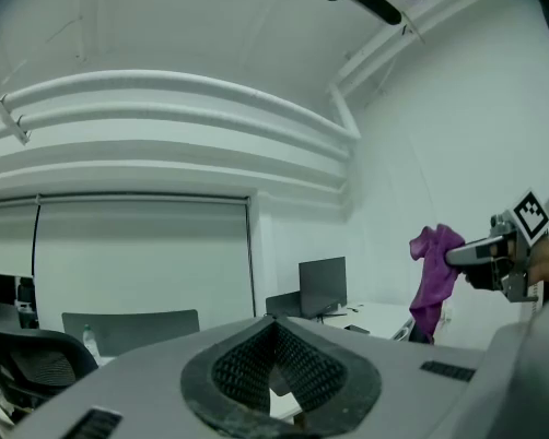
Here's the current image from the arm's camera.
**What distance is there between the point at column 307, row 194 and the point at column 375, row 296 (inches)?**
Around 46.6 inches, point to point.

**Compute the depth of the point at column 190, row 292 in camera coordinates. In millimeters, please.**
About 1000 millimeters.

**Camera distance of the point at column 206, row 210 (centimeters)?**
Maybe 121.7 centimeters.

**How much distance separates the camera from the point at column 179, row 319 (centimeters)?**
Close to 70.6 centimeters.

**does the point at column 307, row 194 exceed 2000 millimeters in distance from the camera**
Nope.

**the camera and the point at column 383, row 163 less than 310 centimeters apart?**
Yep.

